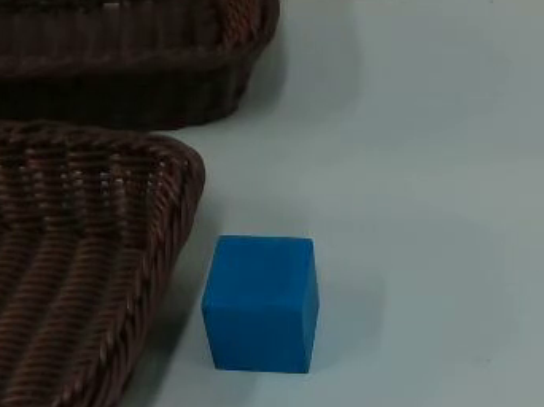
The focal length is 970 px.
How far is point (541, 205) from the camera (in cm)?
56.6
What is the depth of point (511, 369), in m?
0.49
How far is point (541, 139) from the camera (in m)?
0.60
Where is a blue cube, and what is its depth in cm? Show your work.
Location: (261, 298)
Edges: (257, 369), (264, 237)
Apparent size = √((264 - 257)² + (369 - 237)²) = 132 px
Physical size ≈ 6.7 cm
Distance = focal length × physical size / apparent size = 970 × 6.7 / 132 = 49.2 cm
